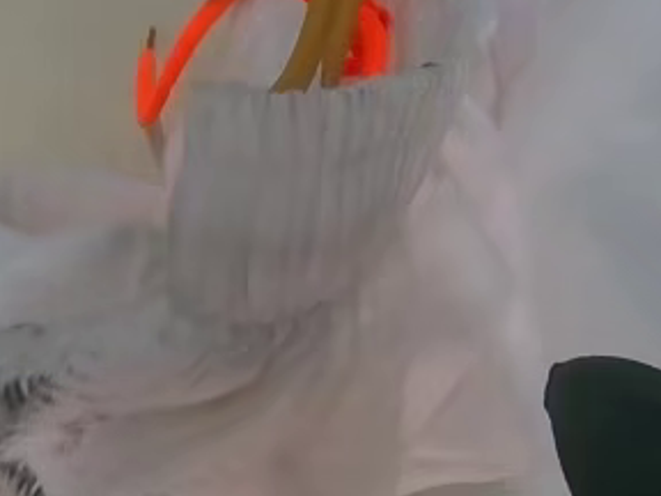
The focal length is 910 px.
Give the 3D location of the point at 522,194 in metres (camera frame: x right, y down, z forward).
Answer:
(0.045, -0.012, 0.231)

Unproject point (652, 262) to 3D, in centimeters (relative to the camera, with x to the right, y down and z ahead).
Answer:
(7.2, 0.4, 22.1)

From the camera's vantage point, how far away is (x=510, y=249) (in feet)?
0.74

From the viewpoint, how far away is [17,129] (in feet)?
0.94

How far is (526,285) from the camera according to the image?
0.727 feet

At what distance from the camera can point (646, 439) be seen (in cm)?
8.7

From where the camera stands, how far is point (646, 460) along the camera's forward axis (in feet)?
0.28

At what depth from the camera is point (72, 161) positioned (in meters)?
0.28

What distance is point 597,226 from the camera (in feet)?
0.74

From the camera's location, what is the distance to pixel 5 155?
28.7 centimetres

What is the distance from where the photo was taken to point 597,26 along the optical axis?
237 mm

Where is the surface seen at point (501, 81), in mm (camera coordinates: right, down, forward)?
(41, -41, 240)
